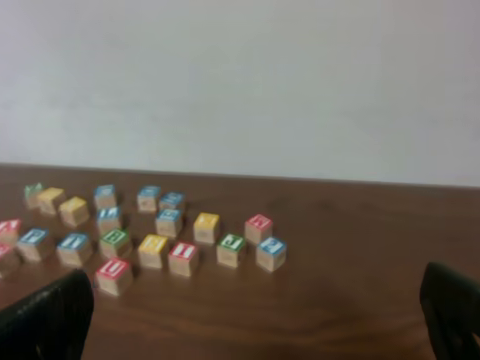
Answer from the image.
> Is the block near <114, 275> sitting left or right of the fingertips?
left
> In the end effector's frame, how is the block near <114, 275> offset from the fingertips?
16.4 cm left; 19.6 cm down; 23.1 cm forward.
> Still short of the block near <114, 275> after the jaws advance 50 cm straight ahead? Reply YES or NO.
NO.
